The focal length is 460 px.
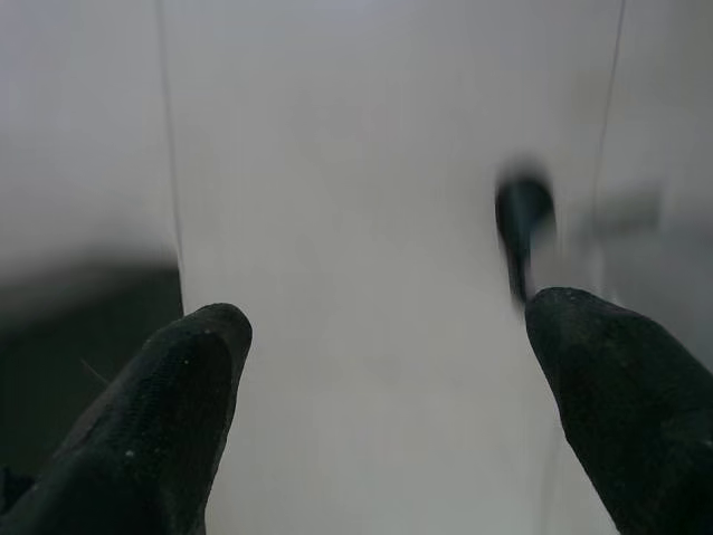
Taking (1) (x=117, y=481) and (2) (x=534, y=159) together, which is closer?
(1) (x=117, y=481)

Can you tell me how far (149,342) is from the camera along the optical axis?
79 mm

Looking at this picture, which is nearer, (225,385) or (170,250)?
(225,385)

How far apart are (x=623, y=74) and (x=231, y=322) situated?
0.610 metres

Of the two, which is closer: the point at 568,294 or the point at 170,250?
the point at 568,294

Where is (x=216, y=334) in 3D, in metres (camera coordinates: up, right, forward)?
(-0.012, -0.025, 0.082)

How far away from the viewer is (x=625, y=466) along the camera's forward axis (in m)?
0.067

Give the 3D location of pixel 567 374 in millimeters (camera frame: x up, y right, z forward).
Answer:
(-19, 38, 81)

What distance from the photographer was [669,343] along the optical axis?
6.8cm

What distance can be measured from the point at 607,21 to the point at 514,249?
285 millimetres

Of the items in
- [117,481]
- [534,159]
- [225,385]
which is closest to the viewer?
[117,481]

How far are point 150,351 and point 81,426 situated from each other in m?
0.016

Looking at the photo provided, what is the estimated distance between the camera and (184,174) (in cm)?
65.8

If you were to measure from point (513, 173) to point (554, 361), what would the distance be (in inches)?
20.46

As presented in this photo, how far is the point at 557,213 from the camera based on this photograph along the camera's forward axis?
564mm

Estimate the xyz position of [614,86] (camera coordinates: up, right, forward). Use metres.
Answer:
(0.218, 0.309, 0.538)

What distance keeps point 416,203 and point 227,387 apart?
52.7 centimetres

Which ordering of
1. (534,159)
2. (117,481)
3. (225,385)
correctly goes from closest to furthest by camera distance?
(117,481), (225,385), (534,159)

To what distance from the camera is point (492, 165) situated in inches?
22.21

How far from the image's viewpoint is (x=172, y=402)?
0.216ft

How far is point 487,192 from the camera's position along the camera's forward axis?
570mm

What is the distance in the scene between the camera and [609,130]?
54.6 centimetres
